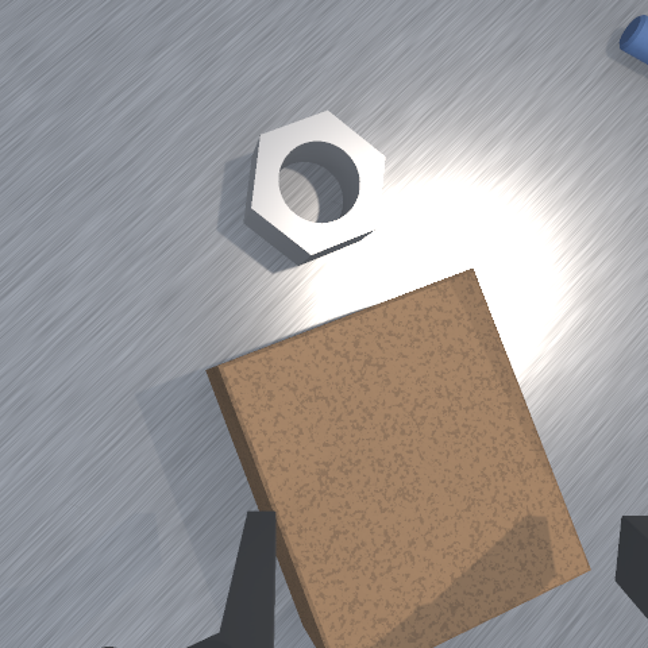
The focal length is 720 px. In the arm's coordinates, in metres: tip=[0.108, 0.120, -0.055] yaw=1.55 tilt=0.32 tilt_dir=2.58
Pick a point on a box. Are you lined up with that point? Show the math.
Box: at (400, 470)
Where the gripper would land: (420, 531)
Gap right in the image ~ -0.004 m
Gap up in the image ~ 0.013 m
Image right, in the arm's axes = (cos(yaw), sin(yaw)) = (cos(1.55), sin(1.55)) = (0.021, 1.000)
Image up, in the arm's axes = (-sin(yaw), cos(yaw)) = (-1.000, 0.021)
Move = gap right * image right + gap up * image up = -0.004 * (0.021, 1.000) + 0.013 * (-1.000, 0.021) = (-0.013, -0.004) m
Goal = tip + move = (0.108, 0.120) + (-0.013, -0.004) = (0.095, 0.116) m
Distance to move = sqrt((-0.013)**2 + (-0.004)**2) = 0.014 m
Lined up (within 0.02 m)? 0.014 < 0.02, so yes
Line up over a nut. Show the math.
Nut: at (327, 153)
Where the gripper would land: (420, 531)
Gap right in the image ~ -0.013 m
Gap up in the image ~ 0.090 m
Image right, in the arm's axes = (cos(yaw), sin(yaw)) = (cos(1.55), sin(1.55)) = (0.021, 1.000)
Image up, in the arm's axes = (-sin(yaw), cos(yaw)) = (-1.000, 0.021)
Move = gap right * image right + gap up * image up = -0.013 * (0.021, 1.000) + 0.090 * (-1.000, 0.021) = (-0.090, -0.011) m
Goal = tip + move = (0.108, 0.120) + (-0.090, -0.011) = (0.018, 0.109) m
Distance to move = sqrt((-0.090)**2 + (-0.011)**2) = 0.091 m
Already lined up (within 0.02 m)? 0.091 >= 0.02, so no
